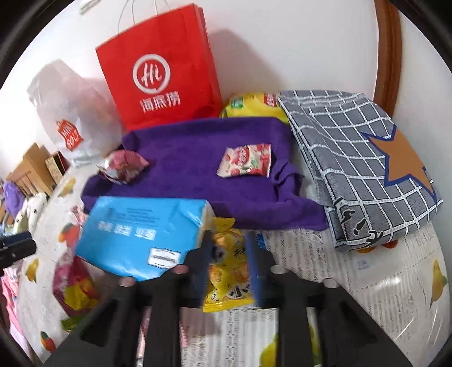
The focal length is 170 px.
Which is nearer to bumping into the top border of the picture: the white strawberry candy packet seen at (248, 159) or the yellow packet seen at (228, 291)?
Options: the white strawberry candy packet | the yellow packet
=> the white strawberry candy packet
Which of the white strawberry candy packet seen at (248, 159) or the yellow packet seen at (228, 291) survives longer if the picture is cropped upward from its bottom?
Options: the white strawberry candy packet | the yellow packet
=> the white strawberry candy packet
At a constant speed, which of the yellow packet seen at (228, 291) or the white strawberry candy packet seen at (248, 159) would the camera reach sooner if heading straight for it?
Options: the yellow packet | the white strawberry candy packet
=> the yellow packet
